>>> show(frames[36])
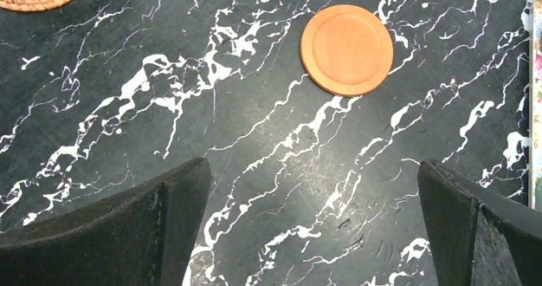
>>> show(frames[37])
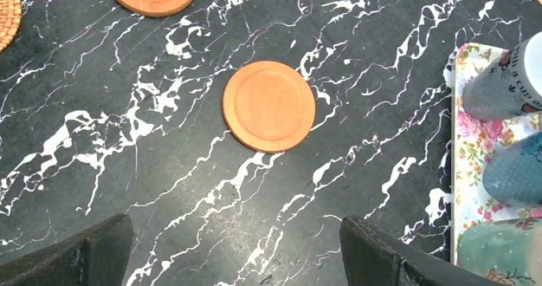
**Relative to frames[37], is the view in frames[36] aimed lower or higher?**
Lower.

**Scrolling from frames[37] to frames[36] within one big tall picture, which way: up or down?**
Down.

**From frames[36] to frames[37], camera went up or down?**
Up.

